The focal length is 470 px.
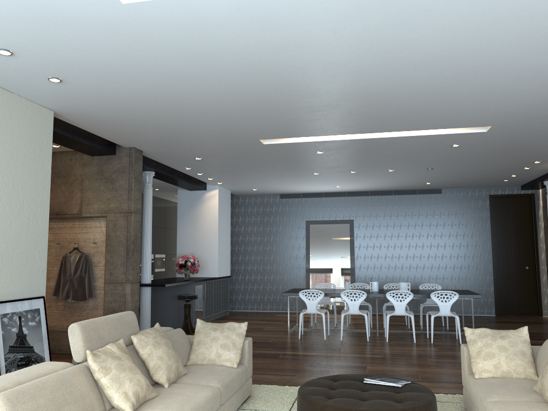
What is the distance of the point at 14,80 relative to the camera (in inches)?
171

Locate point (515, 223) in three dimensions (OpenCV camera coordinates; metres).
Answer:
(5.66, 0.42, 11.12)

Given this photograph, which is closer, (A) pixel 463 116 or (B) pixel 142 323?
(A) pixel 463 116

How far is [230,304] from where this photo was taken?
1226cm

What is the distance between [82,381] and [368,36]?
307 cm

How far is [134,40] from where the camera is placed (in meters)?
3.55

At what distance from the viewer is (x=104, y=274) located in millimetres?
6862

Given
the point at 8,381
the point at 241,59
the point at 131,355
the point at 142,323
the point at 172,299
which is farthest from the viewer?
the point at 172,299

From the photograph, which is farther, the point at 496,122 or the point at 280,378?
the point at 496,122

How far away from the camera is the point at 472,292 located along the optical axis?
8.44m

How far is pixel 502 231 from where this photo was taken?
11.2m

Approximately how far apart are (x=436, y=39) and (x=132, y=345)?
3.33 meters

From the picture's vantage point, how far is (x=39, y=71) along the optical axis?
13.6 feet

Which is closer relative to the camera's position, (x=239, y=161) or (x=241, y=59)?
(x=241, y=59)

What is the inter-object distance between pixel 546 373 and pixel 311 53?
2.89 meters

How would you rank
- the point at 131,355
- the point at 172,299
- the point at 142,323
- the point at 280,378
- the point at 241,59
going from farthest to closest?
the point at 172,299
the point at 142,323
the point at 280,378
the point at 241,59
the point at 131,355

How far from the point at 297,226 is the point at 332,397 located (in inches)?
340

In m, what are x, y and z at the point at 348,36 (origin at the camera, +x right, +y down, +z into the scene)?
(0.55, -1.25, 3.50)

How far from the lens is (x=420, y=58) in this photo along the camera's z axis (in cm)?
389

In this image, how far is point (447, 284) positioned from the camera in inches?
441

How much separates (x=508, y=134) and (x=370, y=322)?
4840 mm

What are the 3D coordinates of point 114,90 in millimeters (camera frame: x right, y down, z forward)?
(-1543, -1117, 4598)

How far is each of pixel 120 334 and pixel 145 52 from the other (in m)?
2.21
